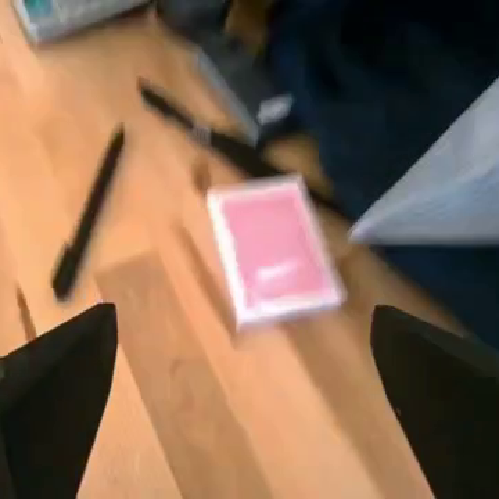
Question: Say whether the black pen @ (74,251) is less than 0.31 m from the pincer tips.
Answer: Yes

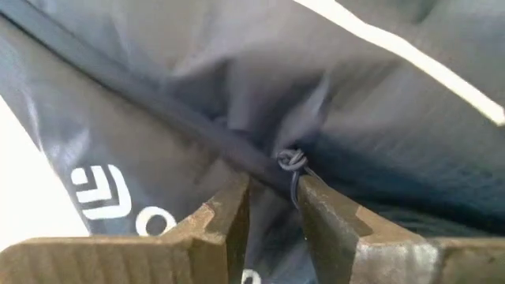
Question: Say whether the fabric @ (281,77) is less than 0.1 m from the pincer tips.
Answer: Yes

